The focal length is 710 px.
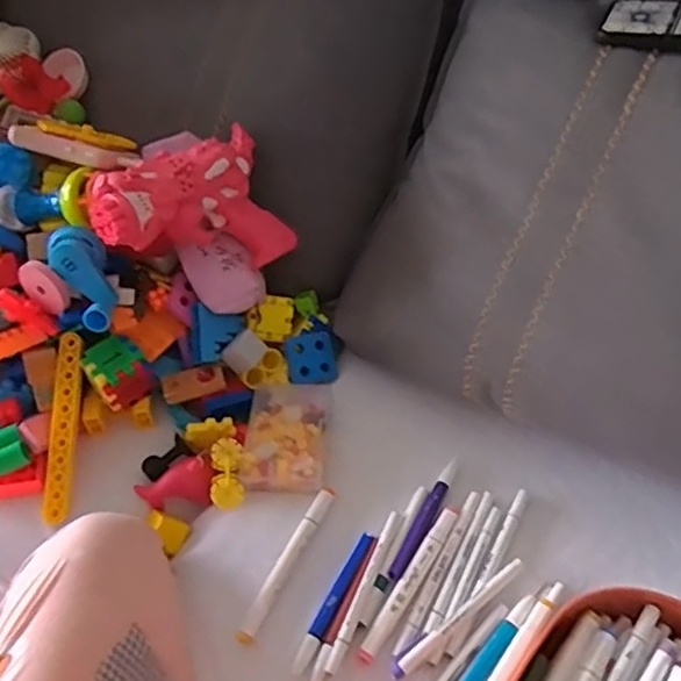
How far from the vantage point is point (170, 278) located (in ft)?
2.370

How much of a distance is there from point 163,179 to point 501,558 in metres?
0.449

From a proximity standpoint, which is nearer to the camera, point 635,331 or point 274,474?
point 635,331

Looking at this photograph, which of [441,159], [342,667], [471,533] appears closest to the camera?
[342,667]

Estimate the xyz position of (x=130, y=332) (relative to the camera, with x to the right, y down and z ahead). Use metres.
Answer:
(-0.207, -0.007, 0.696)

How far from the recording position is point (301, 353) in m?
0.730

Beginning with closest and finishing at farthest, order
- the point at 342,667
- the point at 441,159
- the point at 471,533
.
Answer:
the point at 342,667
the point at 471,533
the point at 441,159

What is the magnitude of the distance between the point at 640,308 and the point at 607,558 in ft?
0.699

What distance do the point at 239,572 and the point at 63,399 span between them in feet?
0.770

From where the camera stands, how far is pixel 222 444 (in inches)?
25.93

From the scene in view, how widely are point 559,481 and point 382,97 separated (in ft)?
1.547

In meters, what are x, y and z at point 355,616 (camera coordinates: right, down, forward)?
(0.012, 0.225, 0.575)

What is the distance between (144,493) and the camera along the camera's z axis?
26.40 inches

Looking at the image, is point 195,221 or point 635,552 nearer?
point 635,552

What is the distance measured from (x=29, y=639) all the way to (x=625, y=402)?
495mm

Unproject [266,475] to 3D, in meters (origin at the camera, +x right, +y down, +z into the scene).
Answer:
(-0.069, 0.126, 0.659)

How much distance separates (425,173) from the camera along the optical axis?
2.331 ft

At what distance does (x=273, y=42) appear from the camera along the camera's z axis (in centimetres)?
74.2

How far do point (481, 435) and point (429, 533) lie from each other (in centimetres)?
11.8

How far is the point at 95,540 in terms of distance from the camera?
566mm

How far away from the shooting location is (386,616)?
57.3 centimetres

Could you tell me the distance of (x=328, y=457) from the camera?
670mm

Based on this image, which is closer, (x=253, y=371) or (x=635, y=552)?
(x=635, y=552)
